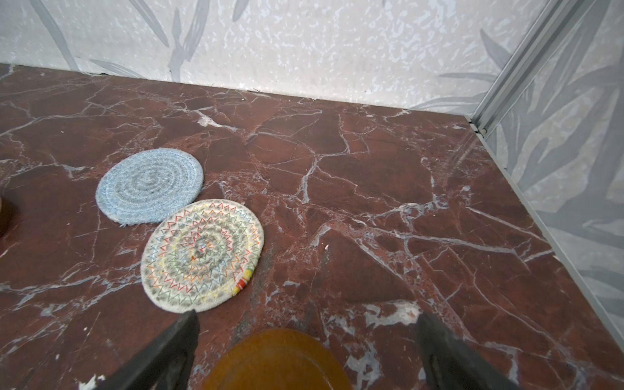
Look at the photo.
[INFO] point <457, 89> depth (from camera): 40.9 centimeters
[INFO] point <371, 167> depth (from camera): 29.6 centimeters
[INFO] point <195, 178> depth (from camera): 25.6 centimeters
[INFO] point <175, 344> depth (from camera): 7.8 centimeters
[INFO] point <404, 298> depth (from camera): 19.4 centimeters
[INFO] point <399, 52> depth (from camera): 37.9 centimeters
